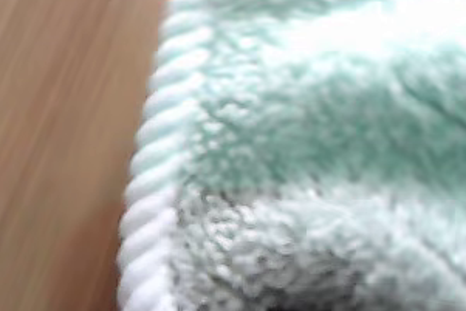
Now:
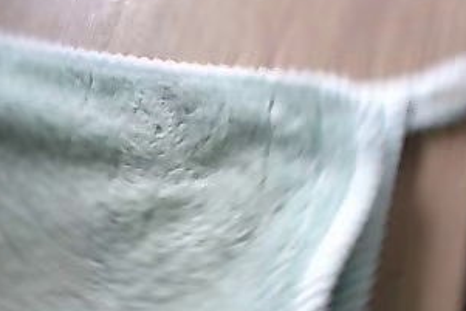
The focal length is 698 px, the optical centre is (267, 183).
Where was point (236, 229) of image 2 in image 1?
out of view
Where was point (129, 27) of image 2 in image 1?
out of view
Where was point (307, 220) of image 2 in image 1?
out of view
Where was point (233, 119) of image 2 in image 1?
out of view
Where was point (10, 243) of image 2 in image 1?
out of view
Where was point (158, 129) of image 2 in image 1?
out of view
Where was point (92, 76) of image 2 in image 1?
out of view
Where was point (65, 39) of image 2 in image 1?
out of view
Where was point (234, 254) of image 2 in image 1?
out of view
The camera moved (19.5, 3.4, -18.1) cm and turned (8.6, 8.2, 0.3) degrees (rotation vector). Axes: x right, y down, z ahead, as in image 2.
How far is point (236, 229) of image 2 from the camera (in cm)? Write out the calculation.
Match in image 1: out of view, so can't triangulate
Depth ≈ 25.6 cm
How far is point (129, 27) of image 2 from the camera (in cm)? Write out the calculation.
Match in image 1: out of view, so can't triangulate
Depth ≈ 32.9 cm
